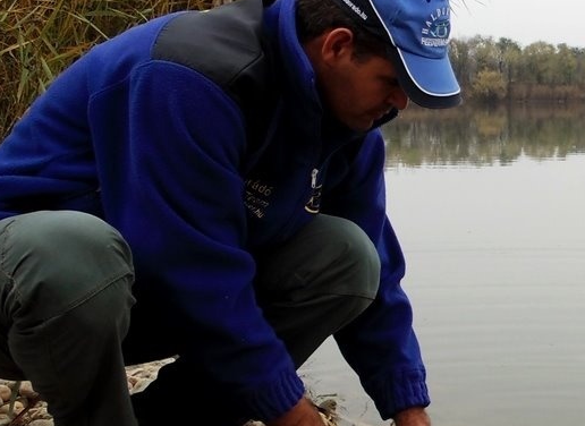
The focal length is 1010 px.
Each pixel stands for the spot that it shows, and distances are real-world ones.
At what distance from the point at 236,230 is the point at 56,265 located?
39cm

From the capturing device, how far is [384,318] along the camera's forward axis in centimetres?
253

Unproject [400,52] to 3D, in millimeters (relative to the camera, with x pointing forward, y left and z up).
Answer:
(2016, -217, 321)

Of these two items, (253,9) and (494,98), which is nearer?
(253,9)

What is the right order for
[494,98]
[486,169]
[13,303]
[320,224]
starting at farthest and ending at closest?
1. [494,98]
2. [486,169]
3. [320,224]
4. [13,303]

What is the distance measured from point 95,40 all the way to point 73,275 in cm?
274

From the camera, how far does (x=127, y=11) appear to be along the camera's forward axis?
4495 millimetres

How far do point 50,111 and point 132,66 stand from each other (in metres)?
0.26

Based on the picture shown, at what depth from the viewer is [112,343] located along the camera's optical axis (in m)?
1.99

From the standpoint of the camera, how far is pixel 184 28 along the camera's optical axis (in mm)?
2070

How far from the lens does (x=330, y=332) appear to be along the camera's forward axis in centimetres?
245

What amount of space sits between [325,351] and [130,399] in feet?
8.05

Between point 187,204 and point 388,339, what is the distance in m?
0.75

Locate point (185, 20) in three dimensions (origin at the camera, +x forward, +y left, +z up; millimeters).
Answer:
(2096, 220, 396)

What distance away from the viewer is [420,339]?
14.8ft

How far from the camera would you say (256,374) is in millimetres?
2053

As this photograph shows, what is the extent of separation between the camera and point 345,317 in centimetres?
242

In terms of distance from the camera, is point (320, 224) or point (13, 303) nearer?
point (13, 303)

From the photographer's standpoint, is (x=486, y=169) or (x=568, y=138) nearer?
(x=486, y=169)

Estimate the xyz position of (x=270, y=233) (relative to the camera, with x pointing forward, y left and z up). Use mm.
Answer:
(2361, 51, -50)

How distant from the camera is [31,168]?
2.19 meters

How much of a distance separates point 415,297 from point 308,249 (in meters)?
3.09

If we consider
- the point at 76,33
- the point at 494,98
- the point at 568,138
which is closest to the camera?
the point at 76,33
